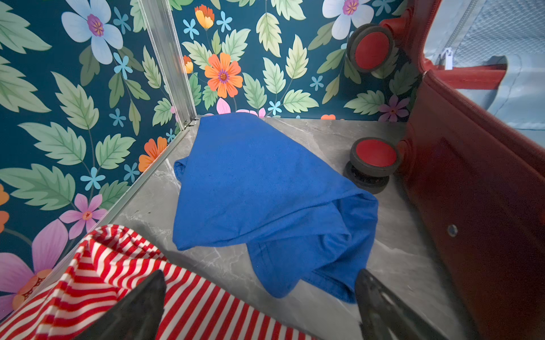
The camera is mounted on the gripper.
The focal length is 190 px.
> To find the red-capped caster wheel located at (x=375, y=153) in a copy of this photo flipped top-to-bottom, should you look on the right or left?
right
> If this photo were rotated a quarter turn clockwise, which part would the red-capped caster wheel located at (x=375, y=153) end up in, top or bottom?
bottom
